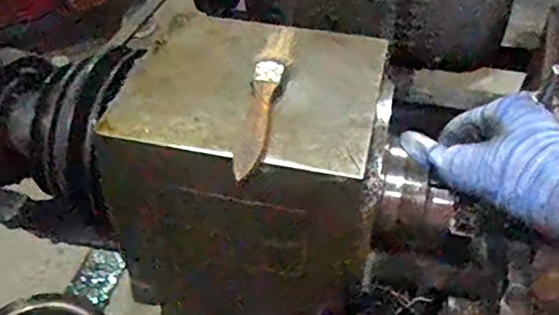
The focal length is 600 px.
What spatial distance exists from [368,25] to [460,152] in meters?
0.305

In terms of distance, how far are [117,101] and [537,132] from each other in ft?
0.864

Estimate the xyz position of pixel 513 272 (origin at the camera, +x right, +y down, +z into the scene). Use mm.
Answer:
(164, 80, 419)

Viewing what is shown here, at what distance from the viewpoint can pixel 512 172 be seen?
1.112 ft

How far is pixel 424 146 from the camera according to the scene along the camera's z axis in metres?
0.372

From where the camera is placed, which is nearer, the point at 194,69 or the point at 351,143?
the point at 351,143

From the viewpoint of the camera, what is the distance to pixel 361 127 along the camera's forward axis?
37.9cm

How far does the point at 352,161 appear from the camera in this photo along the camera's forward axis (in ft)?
1.176

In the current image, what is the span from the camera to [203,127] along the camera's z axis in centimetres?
37.8

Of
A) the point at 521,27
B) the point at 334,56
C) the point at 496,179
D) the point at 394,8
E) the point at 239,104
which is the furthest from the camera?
the point at 521,27

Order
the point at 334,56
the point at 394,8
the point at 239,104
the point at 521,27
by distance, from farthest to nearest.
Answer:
the point at 521,27, the point at 394,8, the point at 334,56, the point at 239,104

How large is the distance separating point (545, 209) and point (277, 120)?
0.167 metres

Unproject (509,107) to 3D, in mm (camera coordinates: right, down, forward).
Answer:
(142, -31, 369)

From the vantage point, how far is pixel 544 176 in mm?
333

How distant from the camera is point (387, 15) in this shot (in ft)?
2.056

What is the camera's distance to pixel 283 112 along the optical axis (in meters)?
0.390

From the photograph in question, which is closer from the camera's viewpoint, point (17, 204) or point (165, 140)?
point (165, 140)

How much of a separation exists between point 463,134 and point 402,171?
0.169ft

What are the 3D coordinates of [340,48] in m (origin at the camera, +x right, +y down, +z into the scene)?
(0.045, -0.082, 0.447)

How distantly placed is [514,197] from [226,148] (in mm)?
170

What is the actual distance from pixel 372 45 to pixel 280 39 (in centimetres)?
6.9

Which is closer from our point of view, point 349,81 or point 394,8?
point 349,81

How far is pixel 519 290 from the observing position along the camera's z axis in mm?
418
